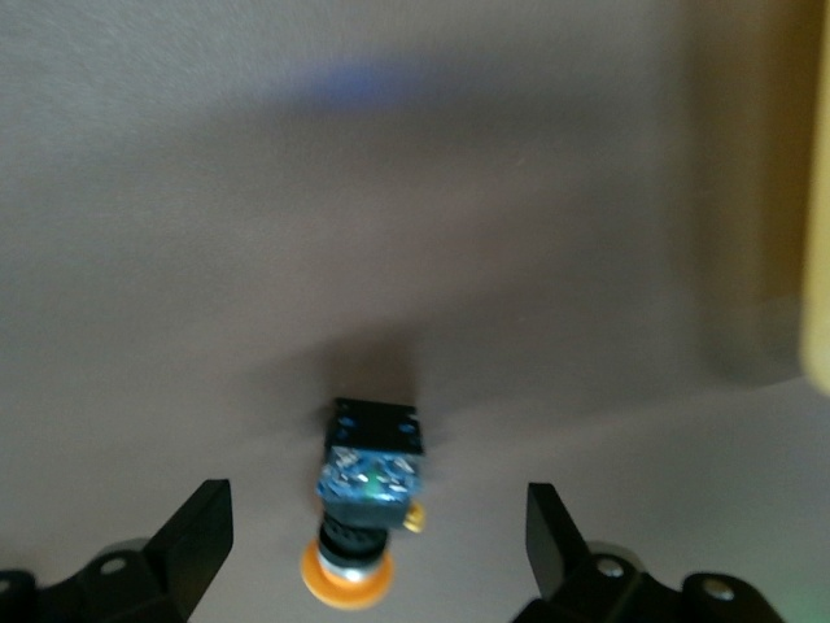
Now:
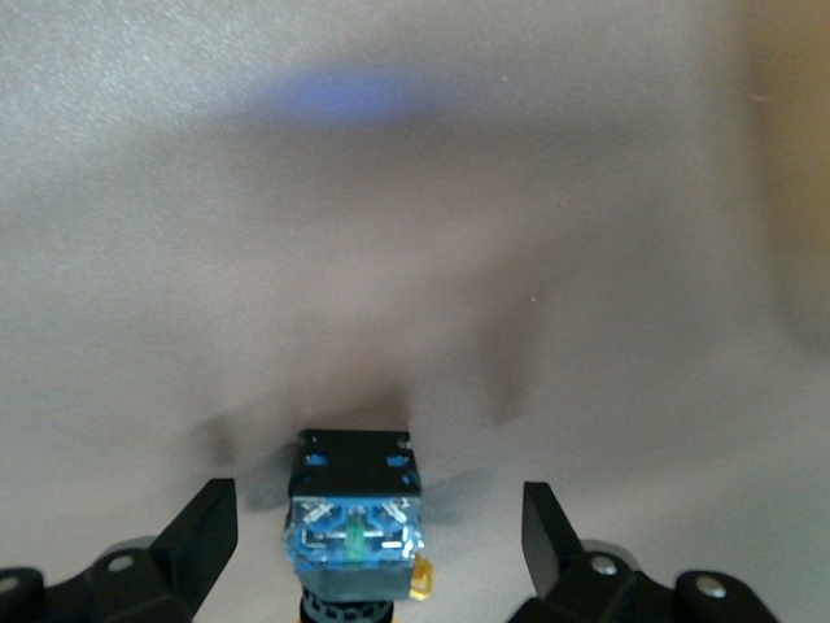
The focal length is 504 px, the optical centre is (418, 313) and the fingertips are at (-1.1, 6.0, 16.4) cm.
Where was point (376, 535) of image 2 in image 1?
[388, 481]
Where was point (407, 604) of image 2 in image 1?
[403, 534]
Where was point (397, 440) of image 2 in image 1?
[406, 412]
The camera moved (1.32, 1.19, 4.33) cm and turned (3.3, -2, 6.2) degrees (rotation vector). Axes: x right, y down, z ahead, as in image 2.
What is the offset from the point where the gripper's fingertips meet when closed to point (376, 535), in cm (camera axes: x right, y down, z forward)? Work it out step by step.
In image 1: (388, 481)
Lens distortion: small
Corrected for the turn = (388, 481) rotated by (-3.3, 2, -6.2) degrees = (425, 515)
Parallax in x = 425 - 376 = 49 px
Pixels from centre = 425 - 418 = 7 px
Depth = (focal length × move right - pixels from centre × move ahead) / parallax = (504 × 1.32 - 7 × 4.33) / 49 = (665.28 - 30.31) / 49 = 634.97 / 49 = 13.0 cm
Right of the camera = (x - centre x) × depth / focal length = (376 - 418) × 13.0 / 504 = -1.1 cm
Down from the camera = (y - centre y) × depth / focal length = (535 - 313) × 13.0 / 504 = 5.7 cm
From the fingertips = (right, down, depth) - fingertips = (-1.1, 5.7, 13.0) - (-1.1, 6.0, 16.4) = (0.0, -0.3, -3.4) cm
Between the fingers? maybe
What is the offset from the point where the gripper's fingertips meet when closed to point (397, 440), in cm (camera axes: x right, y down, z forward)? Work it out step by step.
In image 1: (406, 412)
Lens distortion: small
Corrected for the turn = (406, 412) rotated by (-3.3, 2, -6.2) degrees = (436, 442)
Parallax in x = 436 - 397 = 39 px
Pixels from centre = 436 - 418 = 18 px
Depth = (focal length × move right - pixels from centre × move ahead) / parallax = (504 × 1.32 - 18 × 4.33) / 39 = (665.28 - 77.94) / 39 = 587.34 / 39 = 15.1 cm
Right of the camera = (x - centre x) × depth / focal length = (397 - 418) × 15.1 / 504 = -0.6 cm
Down from the camera = (y - centre y) × depth / focal length = (440 - 313) × 15.1 / 504 = 3.8 cm
From the fingertips = (right, down, depth) - fingertips = (-0.6, 3.8, 15.1) - (-1.1, 6.0, 16.4) = (0.5, -2.2, -1.3) cm
Between the fingers? no
